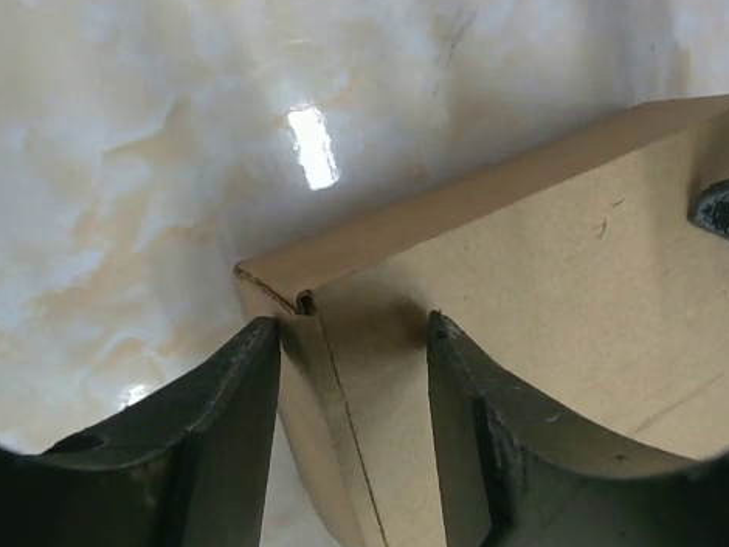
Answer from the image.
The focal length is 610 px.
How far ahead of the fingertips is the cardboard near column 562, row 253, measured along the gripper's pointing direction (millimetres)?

27 millimetres

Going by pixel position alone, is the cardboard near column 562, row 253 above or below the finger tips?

above

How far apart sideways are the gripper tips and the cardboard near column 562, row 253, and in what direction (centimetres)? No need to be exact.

right: 6 centimetres

